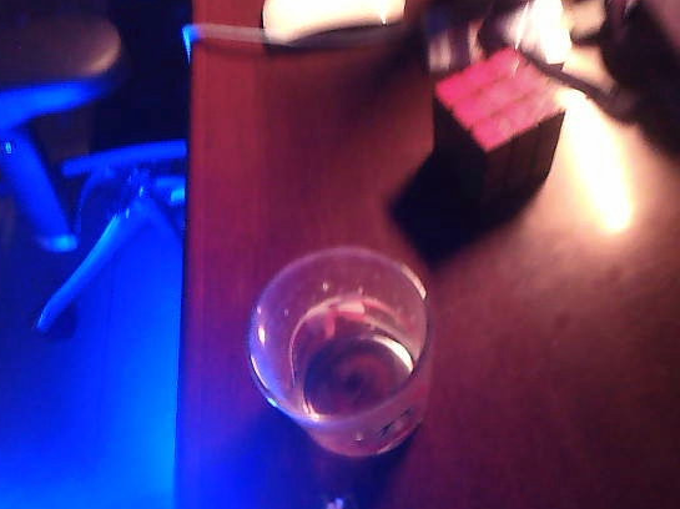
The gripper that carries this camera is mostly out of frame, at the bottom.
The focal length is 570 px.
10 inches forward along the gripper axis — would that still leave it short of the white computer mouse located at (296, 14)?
Yes

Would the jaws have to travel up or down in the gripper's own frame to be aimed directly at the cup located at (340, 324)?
Down

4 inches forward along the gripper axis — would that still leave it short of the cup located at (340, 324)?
Yes

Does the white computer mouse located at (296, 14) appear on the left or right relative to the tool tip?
Left

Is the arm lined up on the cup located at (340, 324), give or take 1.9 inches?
No

